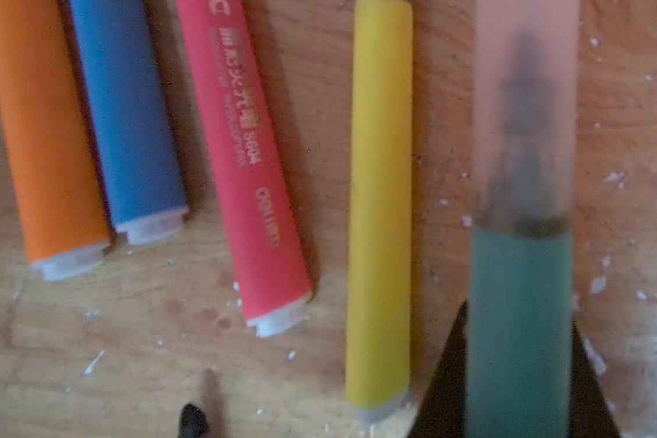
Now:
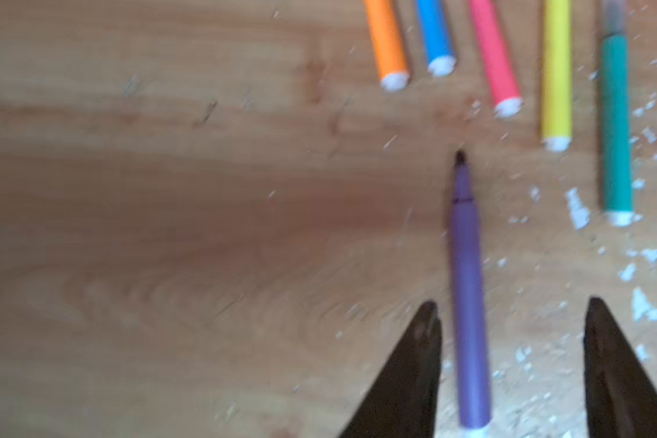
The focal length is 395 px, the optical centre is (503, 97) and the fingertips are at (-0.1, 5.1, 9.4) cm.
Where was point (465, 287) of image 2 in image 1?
out of view
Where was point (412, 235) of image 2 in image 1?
out of view
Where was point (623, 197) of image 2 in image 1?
out of view
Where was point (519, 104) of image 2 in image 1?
[296, 313]
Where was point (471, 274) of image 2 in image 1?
out of view
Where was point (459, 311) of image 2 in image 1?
out of view
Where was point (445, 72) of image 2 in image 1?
[157, 237]
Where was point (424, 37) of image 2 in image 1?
[102, 173]
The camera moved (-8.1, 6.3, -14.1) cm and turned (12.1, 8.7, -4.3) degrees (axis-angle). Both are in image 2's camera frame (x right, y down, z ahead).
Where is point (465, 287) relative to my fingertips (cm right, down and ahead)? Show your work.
In image 1: out of view, so can't triangulate
Depth by eye ≈ 19.4 cm
Right of the camera ≈ -1.9 cm
Down from the camera ≈ 8.8 cm
From the fingertips = (right, down, depth) − fingertips = (-1.9, 8.8, 19.4) − (-0.1, 5.1, 9.4) = (-1.8, 3.7, 10.0) cm
Is that point where the fingertips would close? no
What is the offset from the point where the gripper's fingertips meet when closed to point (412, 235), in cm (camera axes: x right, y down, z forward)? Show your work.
In image 1: out of view, so can't triangulate
Depth by eye ≈ 21.0 cm
Right of the camera ≈ -4.9 cm
Down from the camera ≈ 6.9 cm
From the fingertips = (right, down, depth) − fingertips = (-4.9, 6.9, 21.0) − (-0.1, 5.1, 9.4) = (-4.8, 1.8, 11.6) cm
Is that point where the fingertips would close? no
